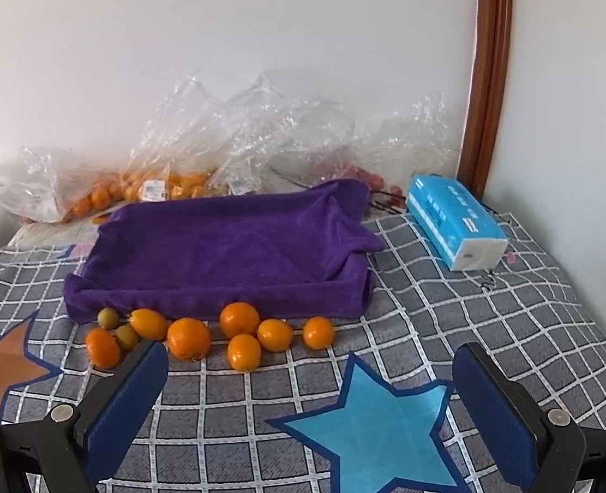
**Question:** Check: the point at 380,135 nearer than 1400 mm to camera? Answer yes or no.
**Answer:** Yes.

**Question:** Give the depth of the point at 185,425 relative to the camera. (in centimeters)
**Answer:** Roughly 24.2 cm.

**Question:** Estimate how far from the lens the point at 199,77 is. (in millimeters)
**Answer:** Roughly 536 mm.

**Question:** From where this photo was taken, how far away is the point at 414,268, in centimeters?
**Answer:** Roughly 40.1 cm.

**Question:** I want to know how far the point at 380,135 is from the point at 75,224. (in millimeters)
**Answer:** Roughly 583 mm.

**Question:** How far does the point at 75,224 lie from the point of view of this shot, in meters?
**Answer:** Roughly 0.500 m.

